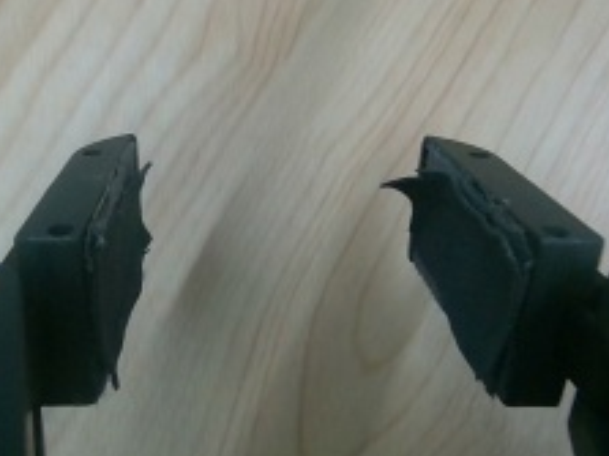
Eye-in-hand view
The estimated depth of the spot at pixel x=173, y=50 from the camera is 13.3 centimetres.
The camera sees the spot at pixel x=561, y=435 at a depth of 11.6 centimetres.
The spot at pixel x=258, y=6 sits 13.5 centimetres from the camera.
Measured from the camera, the spot at pixel x=42, y=268 is 7.1 centimetres away.
Depth-wise, of the spot at pixel x=550, y=367 and the spot at pixel x=301, y=165, the nearer is the spot at pixel x=550, y=367.
The camera is separated from the spot at pixel x=241, y=53 by 13.3 centimetres.
